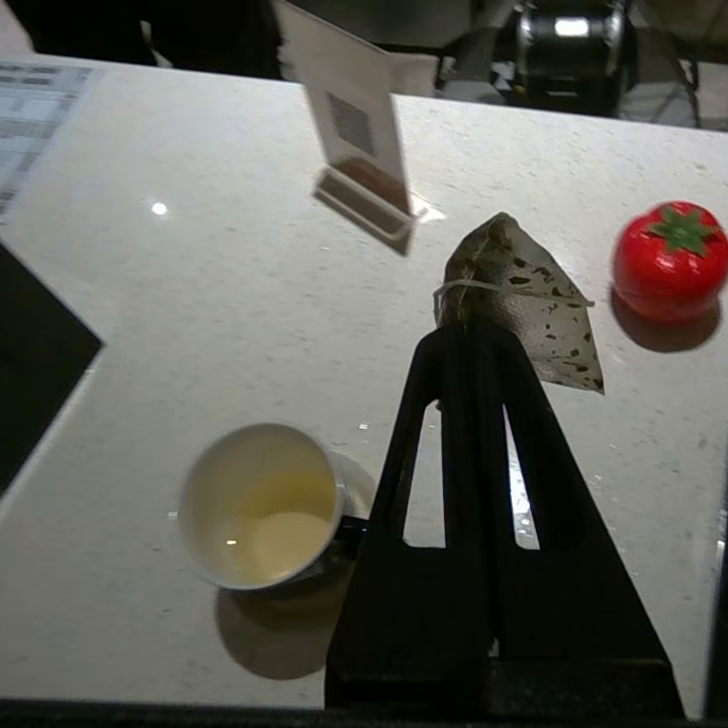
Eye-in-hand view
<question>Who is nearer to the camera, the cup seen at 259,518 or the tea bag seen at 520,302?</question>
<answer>It looks like the tea bag is nearer.</answer>
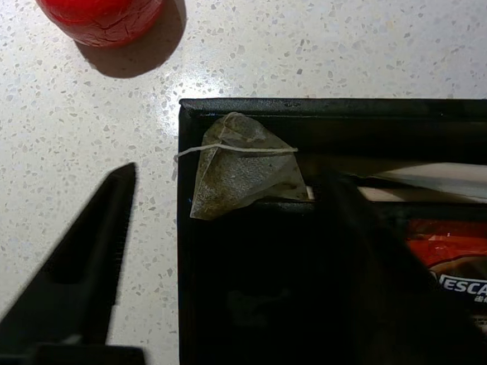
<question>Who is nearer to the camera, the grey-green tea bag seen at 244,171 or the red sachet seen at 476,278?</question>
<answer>It looks like the grey-green tea bag is nearer.</answer>
